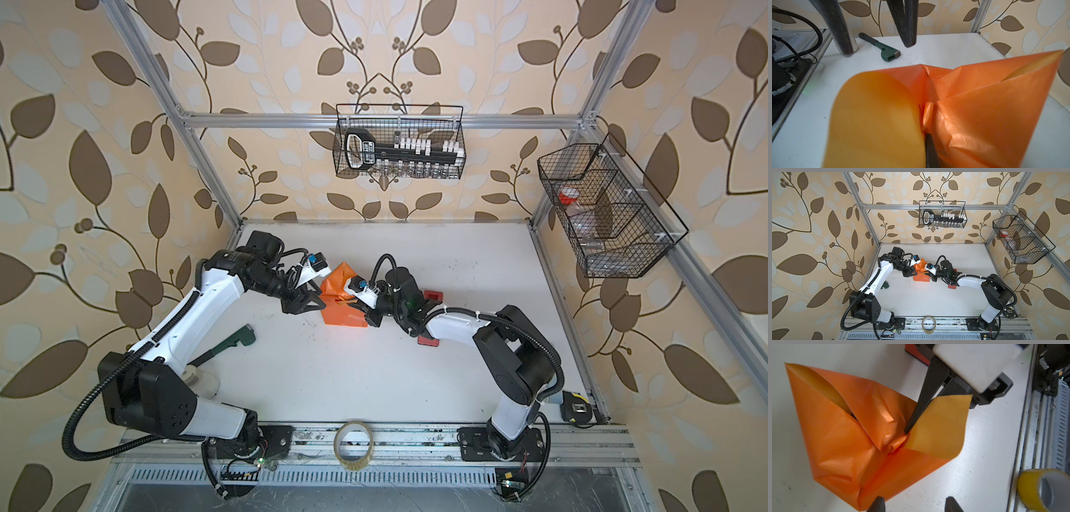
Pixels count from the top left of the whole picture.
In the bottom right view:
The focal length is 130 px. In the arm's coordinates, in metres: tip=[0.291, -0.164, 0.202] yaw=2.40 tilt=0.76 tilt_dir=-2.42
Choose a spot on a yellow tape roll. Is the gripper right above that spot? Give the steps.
Yellow tape roll: at (1049, 495)
Spot straight below the gripper: (904, 483)
Offset right in the picture ≈ 0.339 m
Offset up in the picture ≈ -0.033 m
Picture right, in the arm's axes = (cos(yaw), sin(yaw)) = (cos(2.40), sin(2.40)) = (-0.737, 0.675)
Picture up, in the arm's axes = (-sin(yaw), cos(yaw)) = (-0.675, -0.737)
Move = offset right × picture right + offset up × picture up = 0.339 × (-0.737, 0.675) + (-0.033) × (-0.675, -0.737) = (-0.228, 0.253) m
New position = tip + move = (0.291, -0.164) + (-0.228, 0.253) = (0.063, 0.089) m
Distance to move = √((-0.228)² + 0.253²) = 0.341 m
Lined up (within 0.02 m)? 0.341 ≥ 0.02, so no
